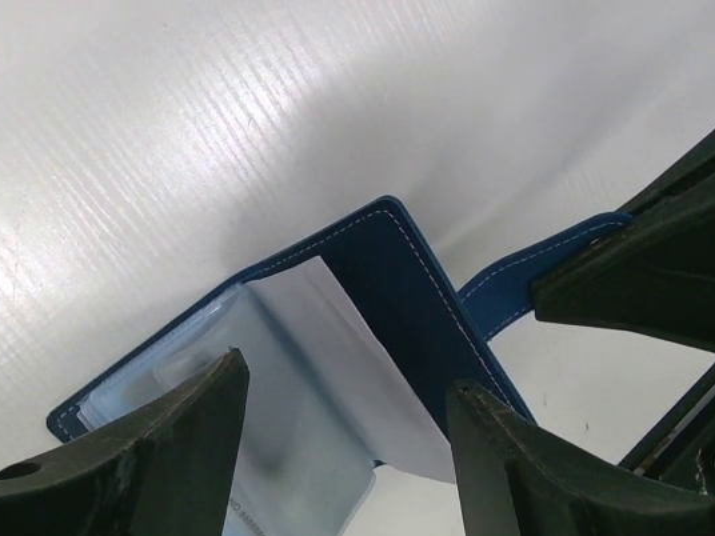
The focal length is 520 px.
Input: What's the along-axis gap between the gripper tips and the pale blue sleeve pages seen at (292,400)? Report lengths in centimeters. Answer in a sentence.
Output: The approach depth from the fingertips to the pale blue sleeve pages seen at (292,400) is about 2.1 centimeters.
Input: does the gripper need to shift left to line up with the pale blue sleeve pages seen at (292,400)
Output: Yes
